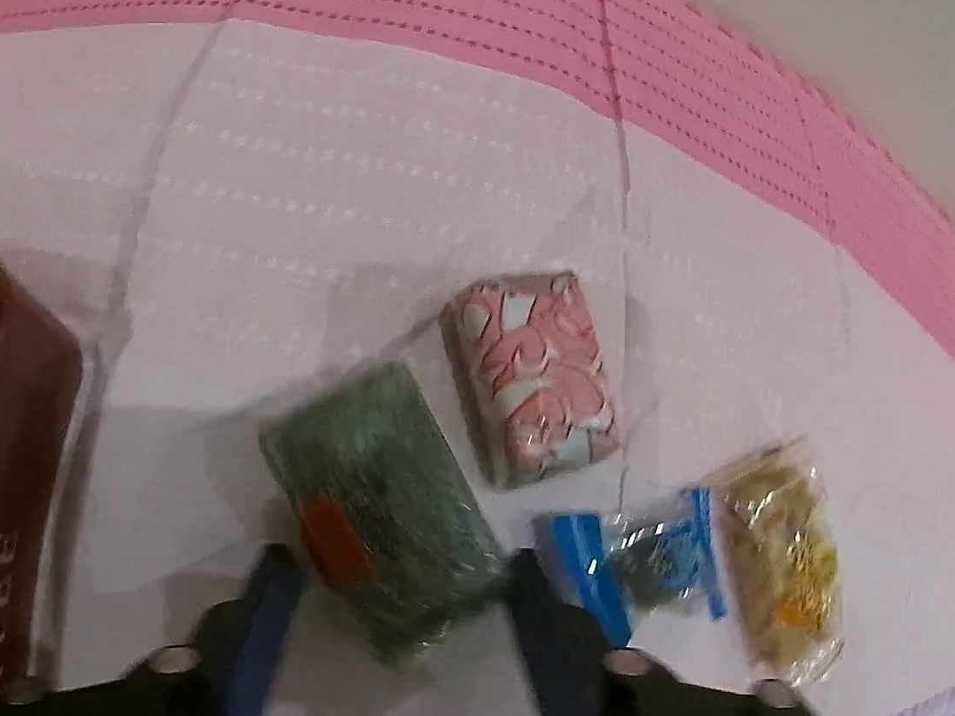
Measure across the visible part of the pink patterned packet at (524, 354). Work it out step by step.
Real size ≈ 4.9 cm
Edge pixels: (502, 277), (560, 474)
Size in pixels = √((560 - 502)² + (474 - 277)²) = 205 px
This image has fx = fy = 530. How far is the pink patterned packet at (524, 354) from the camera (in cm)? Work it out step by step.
Distance = focal length · real size / size in pixels = 530 · 4.9 / 205 = 12.7 cm
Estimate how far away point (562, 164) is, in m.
0.161
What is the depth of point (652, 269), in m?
0.161
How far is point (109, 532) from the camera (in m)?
0.114
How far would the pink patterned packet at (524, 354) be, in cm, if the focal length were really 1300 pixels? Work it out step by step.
Distance = focal length · real size / size in pixels = 1300 · 4.9 / 205 = 31.1 cm
